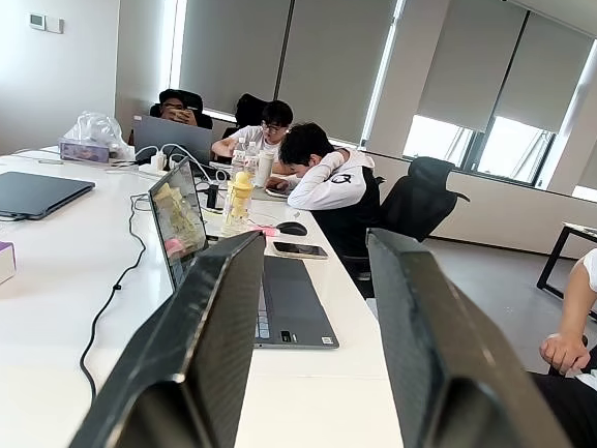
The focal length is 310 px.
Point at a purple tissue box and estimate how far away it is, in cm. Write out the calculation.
Position in the image: (3, 261)
Endpoints: (3, 242), (3, 282)
Apparent size = 282 - 242 = 40 px
Actual size ~ 6.9 cm
Distance = focal length * actual size / apparent size = 310 * 6.9 / 40 = 53.5 cm
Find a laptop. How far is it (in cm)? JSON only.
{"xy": [293, 321], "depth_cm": 58.7}
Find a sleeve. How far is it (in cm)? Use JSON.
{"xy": [318, 191], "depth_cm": 131.8}
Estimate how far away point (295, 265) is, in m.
0.818
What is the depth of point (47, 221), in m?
0.750
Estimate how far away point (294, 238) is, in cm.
100.4
